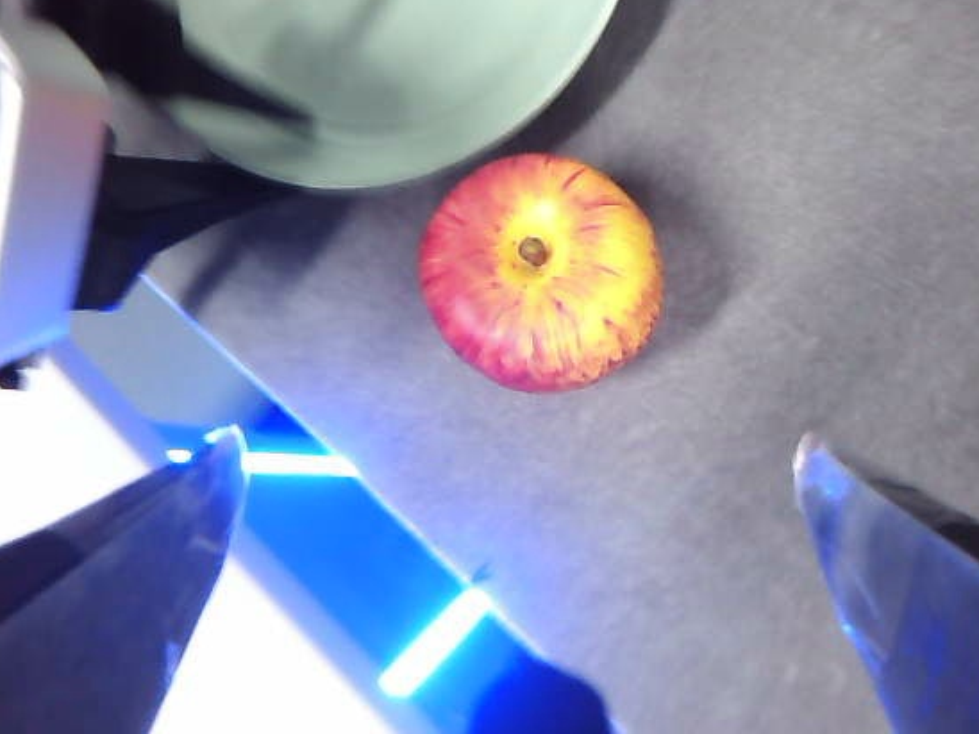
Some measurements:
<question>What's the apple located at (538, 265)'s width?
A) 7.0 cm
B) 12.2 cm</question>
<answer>A</answer>
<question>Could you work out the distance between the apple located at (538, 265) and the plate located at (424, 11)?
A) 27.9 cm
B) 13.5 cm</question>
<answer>B</answer>
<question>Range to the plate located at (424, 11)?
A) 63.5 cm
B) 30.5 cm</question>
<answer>B</answer>
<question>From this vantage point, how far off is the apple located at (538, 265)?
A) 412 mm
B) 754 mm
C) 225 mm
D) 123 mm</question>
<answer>C</answer>
